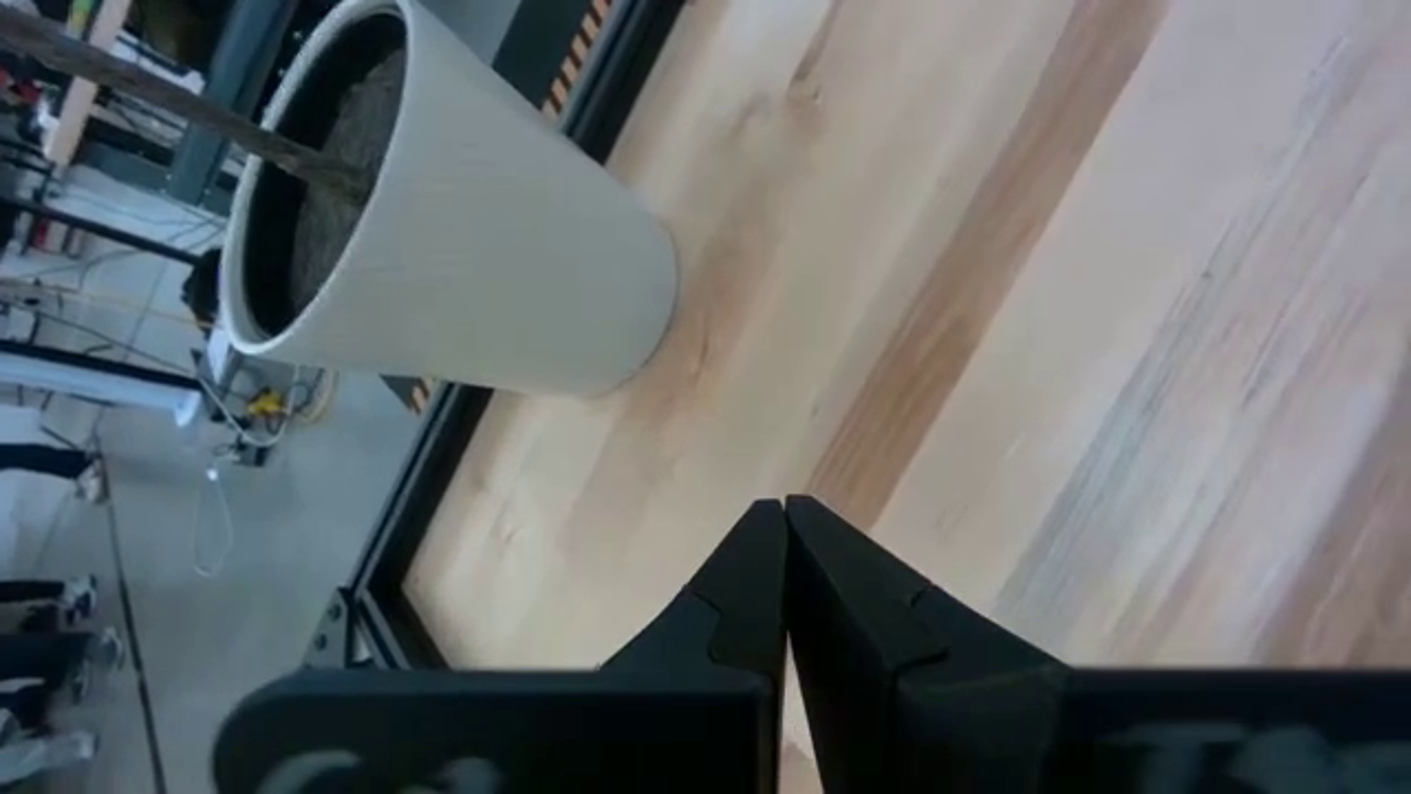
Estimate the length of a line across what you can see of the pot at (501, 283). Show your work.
Real size: about 10.9 cm
Opposite edges: (436, 378), (475, 56)
Size in pixels = sqrt((475 - 436)^2 + (378 - 56)^2) = 324 px
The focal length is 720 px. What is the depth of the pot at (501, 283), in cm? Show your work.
Distance = focal length * real size / size in pixels = 720 * 10.9 / 324 = 24.2 cm
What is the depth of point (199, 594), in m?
2.660
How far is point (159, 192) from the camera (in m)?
2.313
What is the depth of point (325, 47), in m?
0.261
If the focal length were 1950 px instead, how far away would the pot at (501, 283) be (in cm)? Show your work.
Distance = focal length * real size / size in pixels = 1950 * 10.9 / 324 = 65.6 cm
